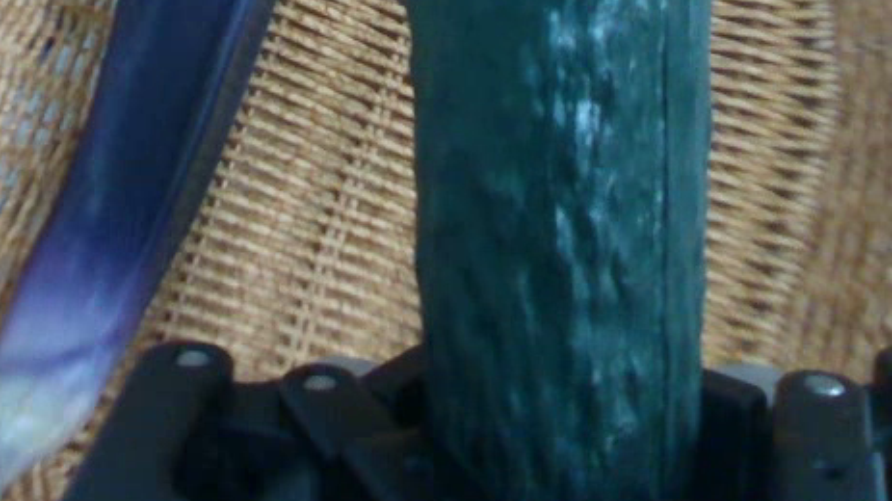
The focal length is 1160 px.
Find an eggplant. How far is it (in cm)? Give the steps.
Position in the image: (147, 130)
Edges: (85, 127), (213, 171)
Size in pixels = sqrt((213 - 85)^2 + (171 - 127)^2) = 135 px
Physical size ≈ 3.3 cm
Distance from the camera = focal length * physical size / size in pixels = 1160 * 3.3 / 135 = 28.4 cm
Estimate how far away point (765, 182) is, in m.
0.30
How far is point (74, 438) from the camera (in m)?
0.28
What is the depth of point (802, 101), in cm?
30.5
